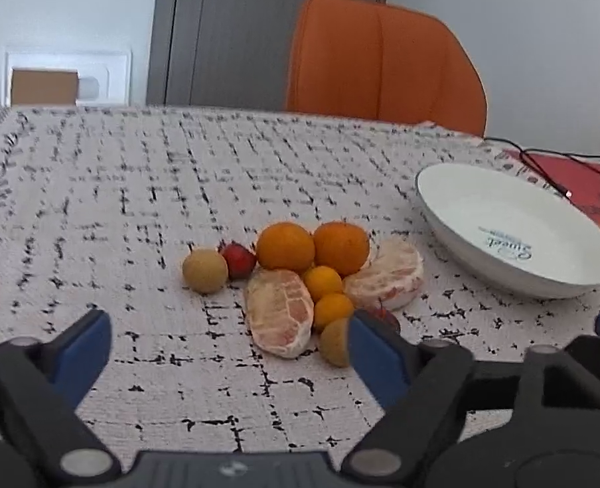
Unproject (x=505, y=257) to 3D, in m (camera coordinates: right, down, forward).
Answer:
(0.180, 0.014, 0.407)

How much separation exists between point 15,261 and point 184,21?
1.550 meters

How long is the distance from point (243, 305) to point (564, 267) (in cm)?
30.1

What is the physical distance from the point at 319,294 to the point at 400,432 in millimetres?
233

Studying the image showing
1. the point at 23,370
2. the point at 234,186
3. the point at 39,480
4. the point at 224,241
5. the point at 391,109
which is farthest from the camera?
the point at 391,109

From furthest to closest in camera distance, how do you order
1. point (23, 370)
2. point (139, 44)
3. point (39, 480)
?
point (139, 44) > point (23, 370) > point (39, 480)

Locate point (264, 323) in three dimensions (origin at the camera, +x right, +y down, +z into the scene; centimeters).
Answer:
(-1.9, 4.4, 27.3)

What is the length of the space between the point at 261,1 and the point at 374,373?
5.784ft

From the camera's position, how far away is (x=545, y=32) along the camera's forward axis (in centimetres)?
109.9

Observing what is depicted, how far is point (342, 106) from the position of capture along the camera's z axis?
2.894ft

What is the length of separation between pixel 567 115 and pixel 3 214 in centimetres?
121.0

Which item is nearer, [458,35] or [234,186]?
[234,186]

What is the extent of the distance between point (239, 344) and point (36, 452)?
0.211 m

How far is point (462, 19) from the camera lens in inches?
54.93

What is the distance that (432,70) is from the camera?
970mm

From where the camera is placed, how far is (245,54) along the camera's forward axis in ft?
5.653

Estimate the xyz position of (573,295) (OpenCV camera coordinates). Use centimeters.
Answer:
(21.4, 4.4, 34.1)

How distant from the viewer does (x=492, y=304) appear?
1.151 feet

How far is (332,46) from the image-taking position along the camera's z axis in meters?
0.837

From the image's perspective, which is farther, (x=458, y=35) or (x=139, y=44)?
(x=139, y=44)

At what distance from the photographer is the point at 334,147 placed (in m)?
0.543

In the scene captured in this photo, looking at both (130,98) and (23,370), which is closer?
(23,370)

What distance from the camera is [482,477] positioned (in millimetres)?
57
